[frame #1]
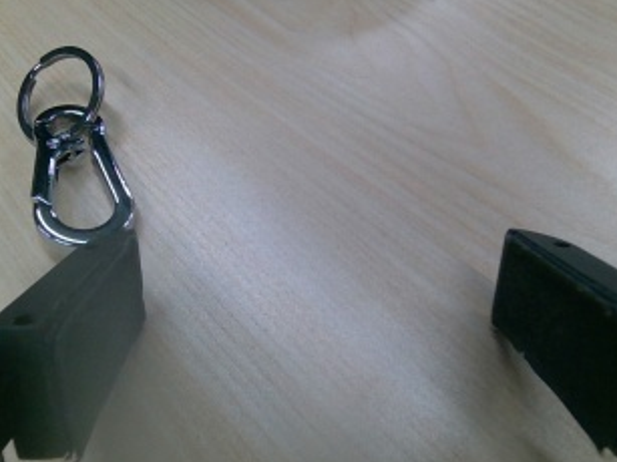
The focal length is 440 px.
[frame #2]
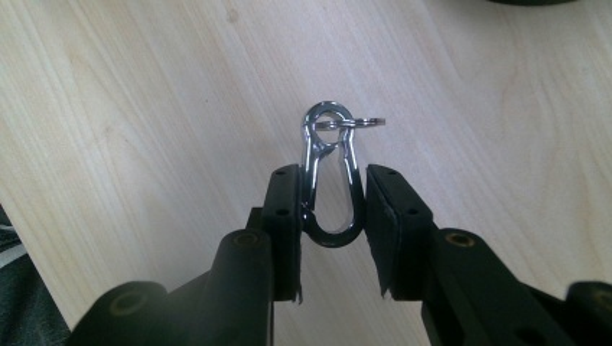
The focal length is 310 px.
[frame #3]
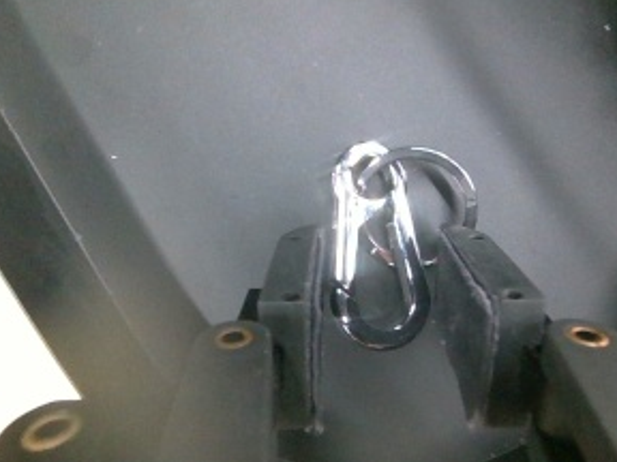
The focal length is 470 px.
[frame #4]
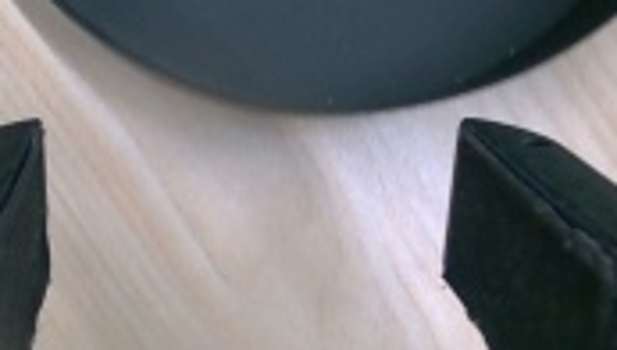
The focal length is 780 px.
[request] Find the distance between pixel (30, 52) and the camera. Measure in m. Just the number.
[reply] 0.158
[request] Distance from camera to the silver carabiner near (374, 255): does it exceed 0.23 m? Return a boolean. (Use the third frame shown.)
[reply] False
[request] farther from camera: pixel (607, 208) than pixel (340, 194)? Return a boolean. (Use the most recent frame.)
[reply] False
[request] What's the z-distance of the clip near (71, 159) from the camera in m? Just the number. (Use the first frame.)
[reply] 0.117
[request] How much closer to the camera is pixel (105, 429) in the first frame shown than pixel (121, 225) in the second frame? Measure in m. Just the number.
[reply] 0.067
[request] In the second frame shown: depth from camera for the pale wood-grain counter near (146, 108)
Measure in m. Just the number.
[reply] 0.151
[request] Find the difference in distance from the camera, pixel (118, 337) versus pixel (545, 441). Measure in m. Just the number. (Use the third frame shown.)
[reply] 0.054
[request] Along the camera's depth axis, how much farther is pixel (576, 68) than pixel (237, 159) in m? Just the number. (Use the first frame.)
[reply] 0.024
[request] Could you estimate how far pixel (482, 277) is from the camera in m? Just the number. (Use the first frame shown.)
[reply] 0.109
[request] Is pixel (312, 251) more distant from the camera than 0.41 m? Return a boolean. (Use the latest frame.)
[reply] False
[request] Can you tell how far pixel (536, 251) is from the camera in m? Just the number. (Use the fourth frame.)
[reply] 0.087
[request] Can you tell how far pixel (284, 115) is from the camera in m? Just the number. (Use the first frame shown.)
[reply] 0.130
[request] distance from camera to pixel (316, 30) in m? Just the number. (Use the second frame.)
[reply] 0.145
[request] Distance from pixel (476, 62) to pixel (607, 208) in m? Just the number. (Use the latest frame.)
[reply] 0.091
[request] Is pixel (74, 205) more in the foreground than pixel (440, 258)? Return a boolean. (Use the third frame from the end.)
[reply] False
